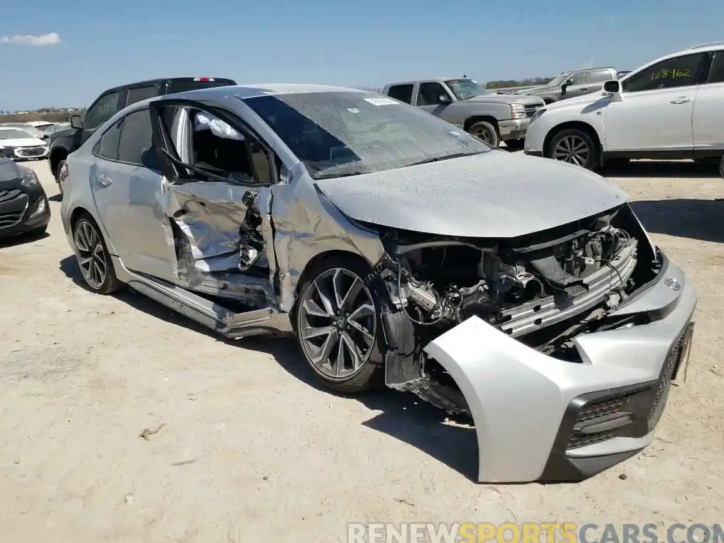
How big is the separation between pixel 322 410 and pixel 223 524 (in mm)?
1000

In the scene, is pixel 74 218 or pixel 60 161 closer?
pixel 74 218

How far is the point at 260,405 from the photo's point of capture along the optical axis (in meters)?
3.85

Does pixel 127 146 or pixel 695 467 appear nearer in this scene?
pixel 695 467

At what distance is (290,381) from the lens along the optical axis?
4.11 metres

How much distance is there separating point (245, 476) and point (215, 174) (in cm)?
217

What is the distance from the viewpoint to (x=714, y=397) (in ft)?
11.8

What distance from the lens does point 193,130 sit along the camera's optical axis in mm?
4871

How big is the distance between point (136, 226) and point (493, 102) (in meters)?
10.8

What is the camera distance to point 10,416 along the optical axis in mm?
3931

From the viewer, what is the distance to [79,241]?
622cm

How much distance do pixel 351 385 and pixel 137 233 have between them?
8.27 feet

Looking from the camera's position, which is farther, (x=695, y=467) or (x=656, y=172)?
(x=656, y=172)

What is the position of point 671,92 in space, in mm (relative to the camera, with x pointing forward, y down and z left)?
(9386, -2491, -4293)

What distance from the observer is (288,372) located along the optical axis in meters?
4.23

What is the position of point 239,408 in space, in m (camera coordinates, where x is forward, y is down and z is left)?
(3.84, 0.78, 0.70)

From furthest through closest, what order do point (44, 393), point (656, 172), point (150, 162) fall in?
point (656, 172)
point (150, 162)
point (44, 393)

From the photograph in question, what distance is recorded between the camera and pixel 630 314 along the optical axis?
130 inches

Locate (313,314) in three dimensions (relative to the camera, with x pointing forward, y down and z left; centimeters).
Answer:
(384, 25, 28)

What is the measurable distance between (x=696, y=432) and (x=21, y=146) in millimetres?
25980

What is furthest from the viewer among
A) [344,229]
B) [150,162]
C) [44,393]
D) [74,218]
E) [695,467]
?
[74,218]

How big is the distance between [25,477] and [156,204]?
7.34ft

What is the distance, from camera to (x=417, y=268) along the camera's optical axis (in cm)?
342
